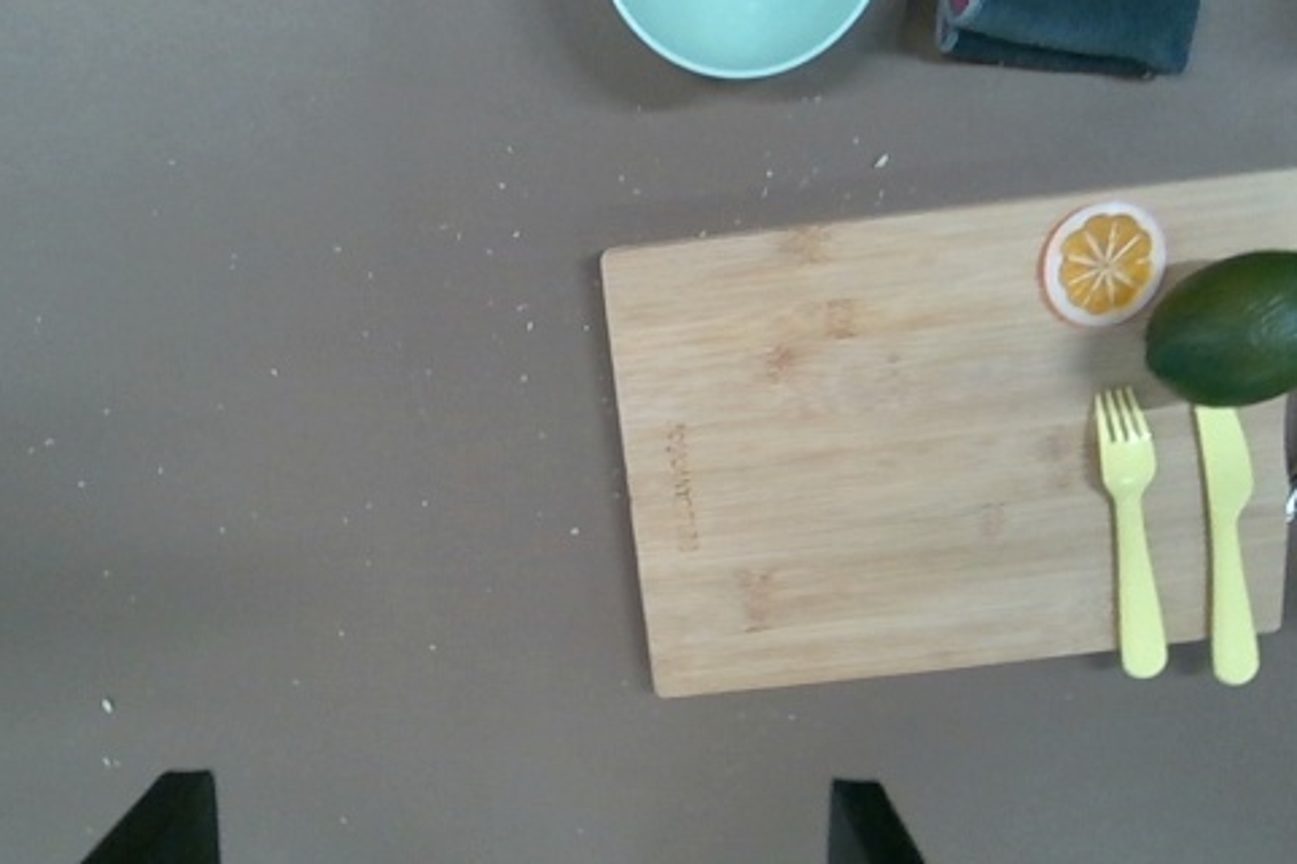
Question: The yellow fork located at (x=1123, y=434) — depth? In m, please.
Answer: Its depth is about 0.500 m.

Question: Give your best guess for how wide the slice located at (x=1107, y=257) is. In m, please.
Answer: I'd put it at 0.058 m.

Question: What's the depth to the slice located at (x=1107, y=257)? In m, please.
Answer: Maybe 0.481 m.

